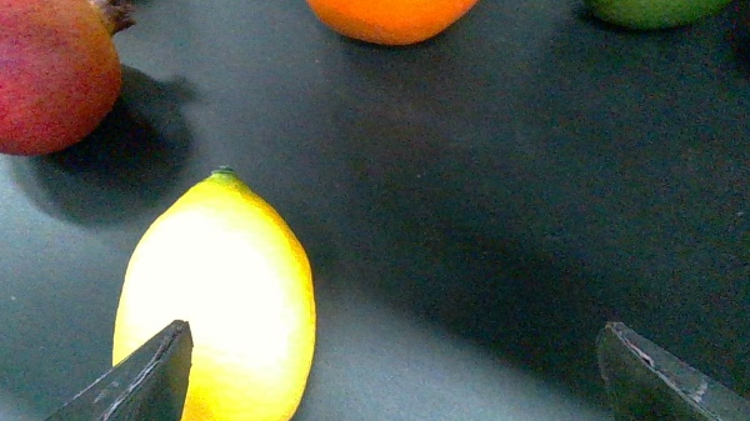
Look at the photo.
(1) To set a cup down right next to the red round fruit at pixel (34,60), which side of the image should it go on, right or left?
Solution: Left
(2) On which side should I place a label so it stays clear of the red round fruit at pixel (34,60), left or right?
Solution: Right
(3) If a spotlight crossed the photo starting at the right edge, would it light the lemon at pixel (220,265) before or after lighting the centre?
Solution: After
